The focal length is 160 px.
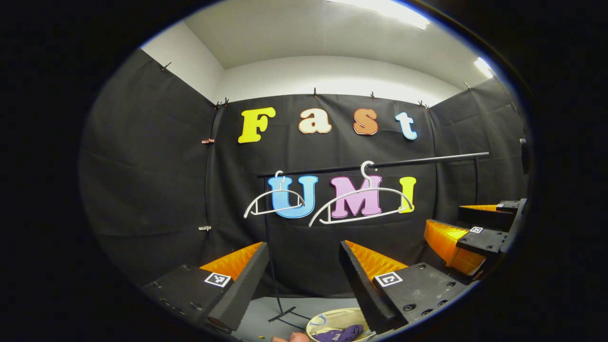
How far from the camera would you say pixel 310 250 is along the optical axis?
2.933 ft

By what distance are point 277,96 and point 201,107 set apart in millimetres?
628

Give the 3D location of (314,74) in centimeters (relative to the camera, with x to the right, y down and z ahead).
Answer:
(11.8, -126.3, 140.6)

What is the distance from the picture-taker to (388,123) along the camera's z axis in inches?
38.70

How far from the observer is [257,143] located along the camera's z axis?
1.019 meters

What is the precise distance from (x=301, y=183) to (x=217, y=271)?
2.963 feet

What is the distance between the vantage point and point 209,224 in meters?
0.901

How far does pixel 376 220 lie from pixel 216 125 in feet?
4.712

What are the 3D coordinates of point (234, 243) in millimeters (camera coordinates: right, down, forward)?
(-506, 604, 913)

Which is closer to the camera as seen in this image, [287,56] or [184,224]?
[184,224]

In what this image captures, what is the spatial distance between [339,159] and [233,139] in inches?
30.87

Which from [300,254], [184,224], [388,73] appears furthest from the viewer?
[388,73]

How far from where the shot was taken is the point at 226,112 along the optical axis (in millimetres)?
1081

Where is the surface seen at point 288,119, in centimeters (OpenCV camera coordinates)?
(-11.2, -42.4, 104.1)

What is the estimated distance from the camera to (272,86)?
1.401 metres

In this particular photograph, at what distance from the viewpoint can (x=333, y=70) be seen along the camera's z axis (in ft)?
4.590

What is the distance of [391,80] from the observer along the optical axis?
1.247m

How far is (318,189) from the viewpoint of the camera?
974 millimetres

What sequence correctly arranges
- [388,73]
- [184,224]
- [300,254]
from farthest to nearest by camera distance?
1. [388,73]
2. [300,254]
3. [184,224]

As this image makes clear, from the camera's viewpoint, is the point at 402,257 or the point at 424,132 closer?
the point at 402,257

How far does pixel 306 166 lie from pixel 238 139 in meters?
0.554

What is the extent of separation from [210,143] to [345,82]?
146.7cm

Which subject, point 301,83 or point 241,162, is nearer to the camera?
point 241,162
